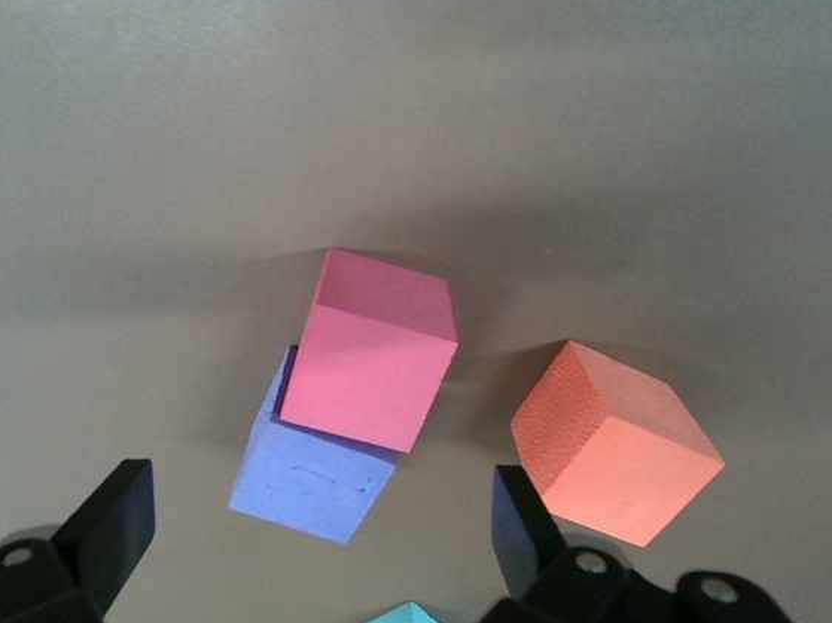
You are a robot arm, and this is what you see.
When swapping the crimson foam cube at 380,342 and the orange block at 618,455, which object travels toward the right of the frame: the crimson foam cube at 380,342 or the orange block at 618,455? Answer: The crimson foam cube
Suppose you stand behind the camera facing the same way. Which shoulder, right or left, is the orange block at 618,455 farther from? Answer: Left
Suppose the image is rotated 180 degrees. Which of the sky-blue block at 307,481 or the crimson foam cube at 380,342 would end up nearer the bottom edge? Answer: The crimson foam cube
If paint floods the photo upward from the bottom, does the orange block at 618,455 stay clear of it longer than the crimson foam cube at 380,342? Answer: No
